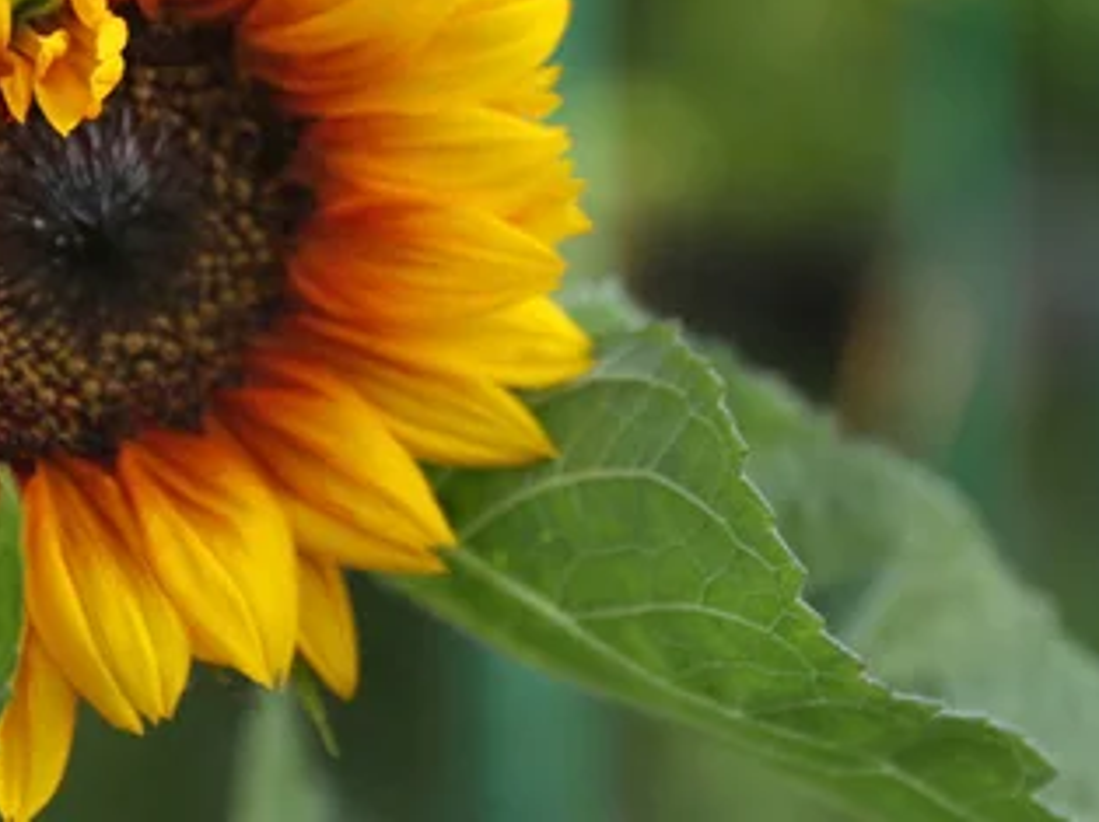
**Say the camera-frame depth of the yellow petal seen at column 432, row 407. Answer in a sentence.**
The image puts the yellow petal seen at column 432, row 407 at a depth of 56.2 centimetres.

